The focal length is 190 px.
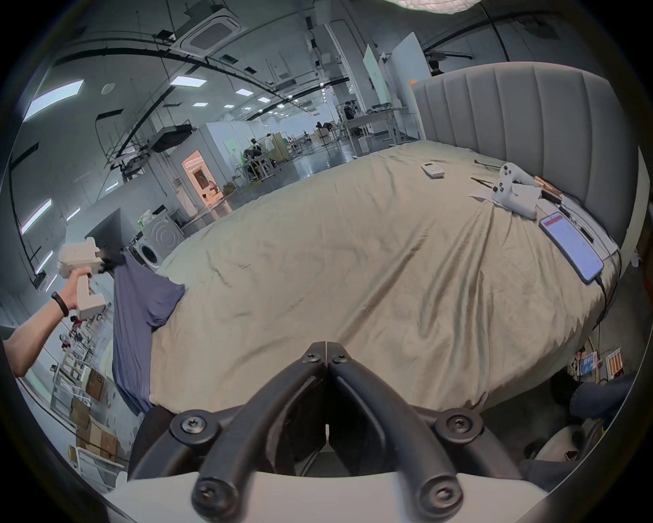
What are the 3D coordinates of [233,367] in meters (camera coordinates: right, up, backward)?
(-0.147, -0.167, -0.253)

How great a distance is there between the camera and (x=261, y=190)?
14.090 ft

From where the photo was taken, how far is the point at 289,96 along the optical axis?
5.166m

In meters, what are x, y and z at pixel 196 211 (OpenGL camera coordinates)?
(-5.246, 2.007, -6.453)

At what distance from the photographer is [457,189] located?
15.71 inches

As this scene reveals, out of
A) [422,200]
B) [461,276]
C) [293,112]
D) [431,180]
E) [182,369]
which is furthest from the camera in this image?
[293,112]

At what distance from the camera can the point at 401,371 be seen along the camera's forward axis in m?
0.177

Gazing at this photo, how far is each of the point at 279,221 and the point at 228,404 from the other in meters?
0.549

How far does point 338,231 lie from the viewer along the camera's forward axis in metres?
0.442

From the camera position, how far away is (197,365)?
0.277m

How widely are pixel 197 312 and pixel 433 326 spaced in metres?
0.503

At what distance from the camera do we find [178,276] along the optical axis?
2.199 feet

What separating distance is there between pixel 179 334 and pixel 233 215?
33.44 inches

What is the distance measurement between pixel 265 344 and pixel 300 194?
669 millimetres

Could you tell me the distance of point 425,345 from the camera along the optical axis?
0.615ft

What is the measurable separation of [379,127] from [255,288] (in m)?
6.075

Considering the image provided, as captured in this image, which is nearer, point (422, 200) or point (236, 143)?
point (422, 200)

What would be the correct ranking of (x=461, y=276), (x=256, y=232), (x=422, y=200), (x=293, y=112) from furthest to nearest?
(x=293, y=112)
(x=256, y=232)
(x=422, y=200)
(x=461, y=276)

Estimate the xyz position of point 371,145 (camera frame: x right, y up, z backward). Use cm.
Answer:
(98.6, 257.2, -370.6)

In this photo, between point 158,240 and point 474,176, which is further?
point 158,240

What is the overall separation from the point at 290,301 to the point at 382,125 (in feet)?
19.678

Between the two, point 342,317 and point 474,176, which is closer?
point 342,317

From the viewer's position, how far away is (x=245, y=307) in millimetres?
356
